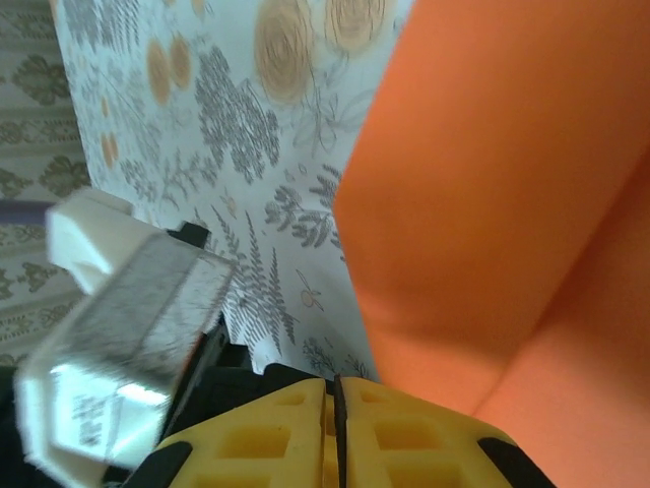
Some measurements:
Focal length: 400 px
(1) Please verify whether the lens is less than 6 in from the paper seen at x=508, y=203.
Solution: yes
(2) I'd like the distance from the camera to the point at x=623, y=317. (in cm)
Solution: roughly 8.3 cm
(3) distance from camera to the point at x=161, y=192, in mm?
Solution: roughly 310 mm
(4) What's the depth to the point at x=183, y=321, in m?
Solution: roughly 0.083 m
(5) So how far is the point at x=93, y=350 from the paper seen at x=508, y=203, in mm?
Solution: roughly 94 mm
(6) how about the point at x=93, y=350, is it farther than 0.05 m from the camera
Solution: yes
